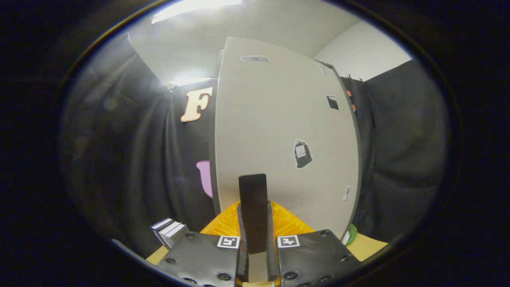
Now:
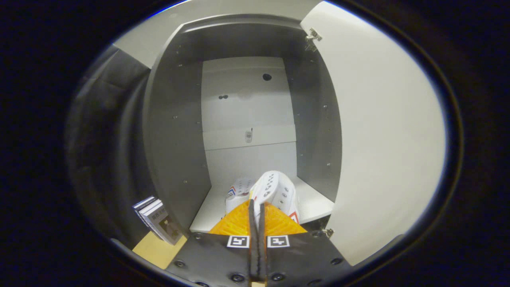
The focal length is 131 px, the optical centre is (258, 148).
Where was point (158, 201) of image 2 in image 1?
[177, 223]
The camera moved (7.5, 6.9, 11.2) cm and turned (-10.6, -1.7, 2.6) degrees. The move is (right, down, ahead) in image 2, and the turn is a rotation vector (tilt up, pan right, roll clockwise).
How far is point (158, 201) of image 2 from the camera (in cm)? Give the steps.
Match in image 1: (177, 223)
Lens distortion: too large to triangulate
Estimated depth ≈ 39.0 cm
